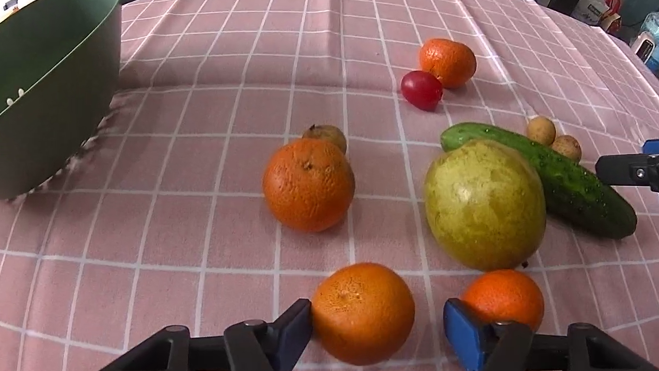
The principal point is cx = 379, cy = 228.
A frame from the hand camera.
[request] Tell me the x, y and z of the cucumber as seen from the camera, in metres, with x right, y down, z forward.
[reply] (0.126, -0.016, 0.206)
